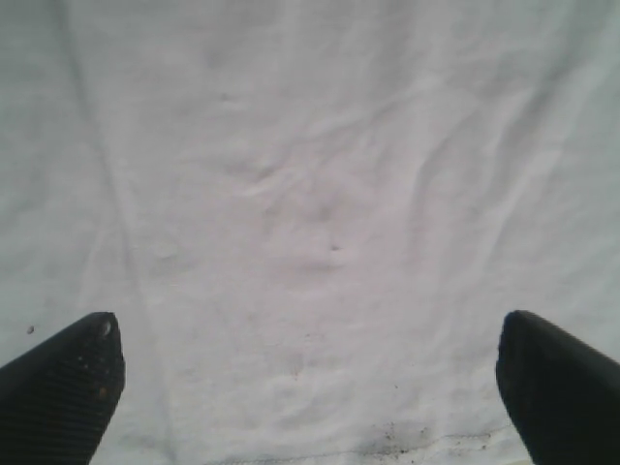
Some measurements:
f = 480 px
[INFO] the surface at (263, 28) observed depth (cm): 17
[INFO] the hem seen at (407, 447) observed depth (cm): 24
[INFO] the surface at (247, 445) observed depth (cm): 22
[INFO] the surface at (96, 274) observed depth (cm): 19
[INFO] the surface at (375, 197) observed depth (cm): 20
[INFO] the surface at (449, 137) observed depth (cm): 20
